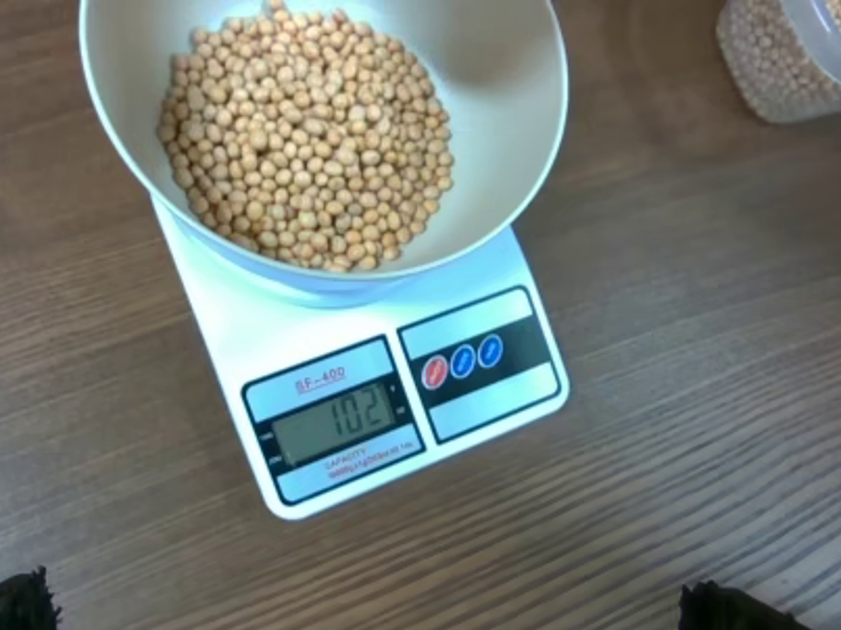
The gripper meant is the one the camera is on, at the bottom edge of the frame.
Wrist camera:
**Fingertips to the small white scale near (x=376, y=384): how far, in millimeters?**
206 millimeters in a straight line.

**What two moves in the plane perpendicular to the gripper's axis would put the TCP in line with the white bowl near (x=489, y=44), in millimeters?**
Move 42 millimeters right and 73 millimeters up.

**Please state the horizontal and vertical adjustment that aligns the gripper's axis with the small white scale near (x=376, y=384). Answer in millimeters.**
It's 4 millimeters left and 63 millimeters down.

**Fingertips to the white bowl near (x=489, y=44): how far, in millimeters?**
252 millimeters in a straight line.

